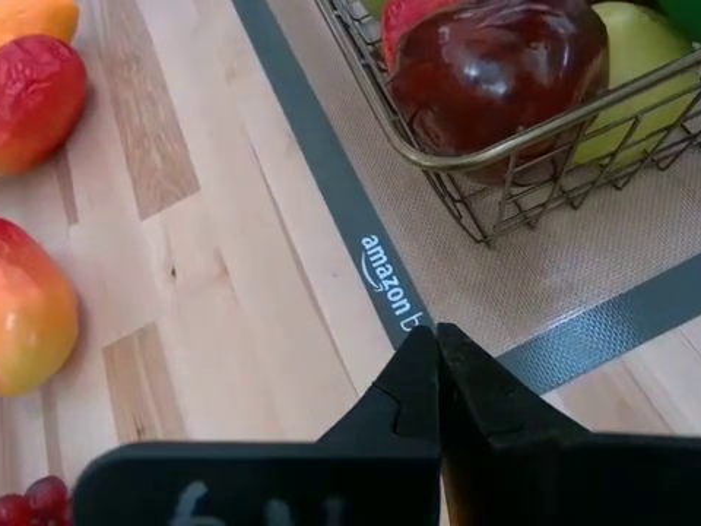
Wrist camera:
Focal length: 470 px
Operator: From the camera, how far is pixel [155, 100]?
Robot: 371mm
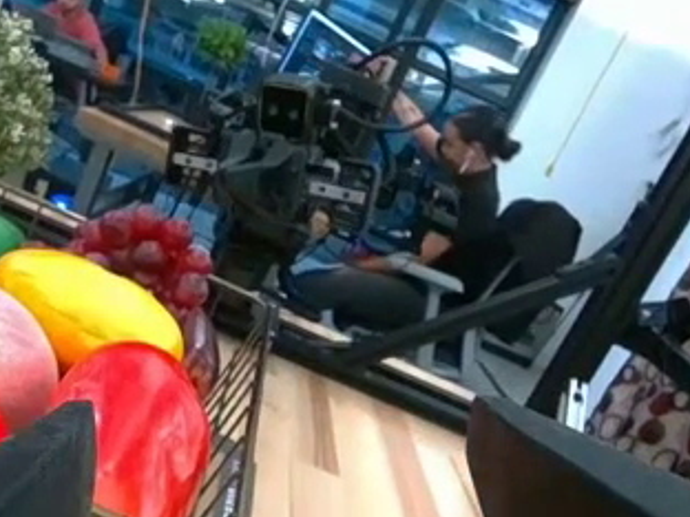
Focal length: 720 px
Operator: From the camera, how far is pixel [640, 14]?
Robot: 4781mm
